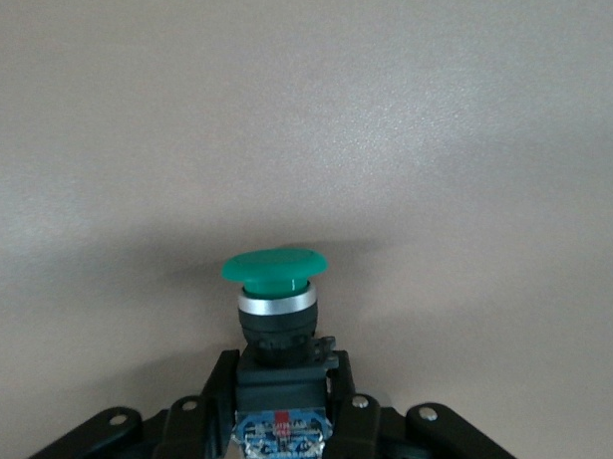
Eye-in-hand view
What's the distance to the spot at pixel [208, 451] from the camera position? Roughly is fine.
About 11 centimeters.
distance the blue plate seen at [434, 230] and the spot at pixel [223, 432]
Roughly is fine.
No blue plate in this image.
